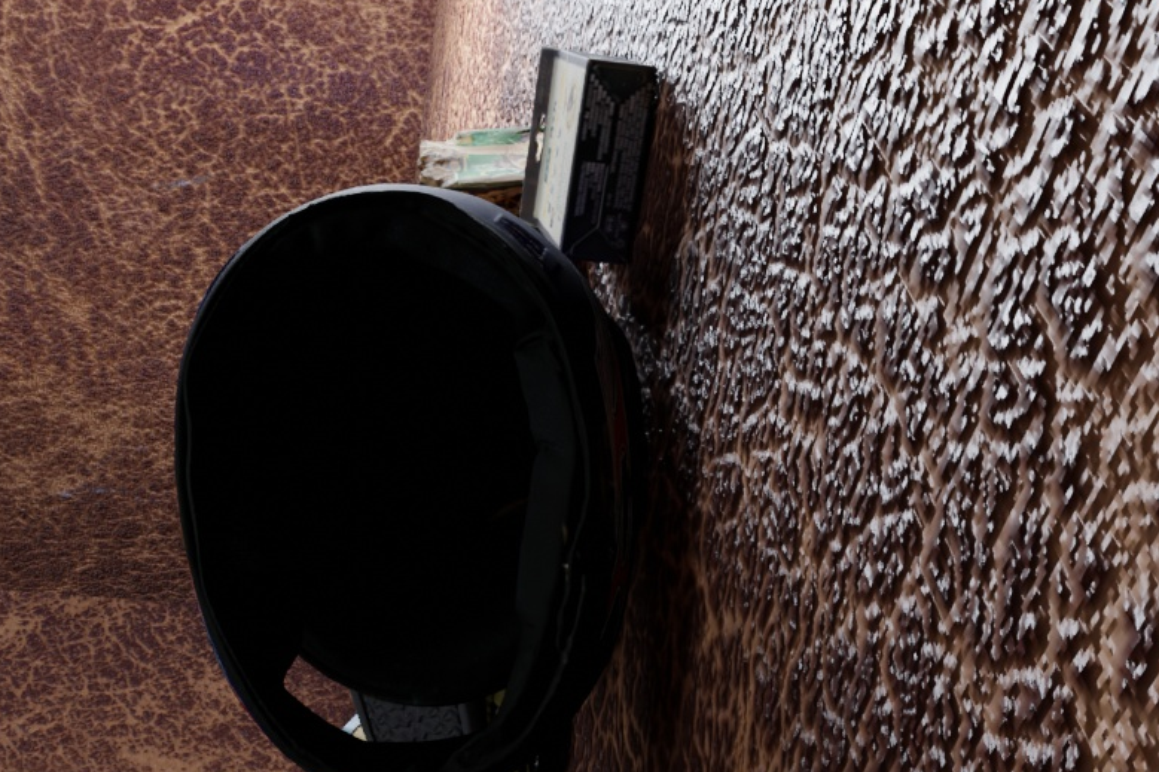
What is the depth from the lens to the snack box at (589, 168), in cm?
82.9
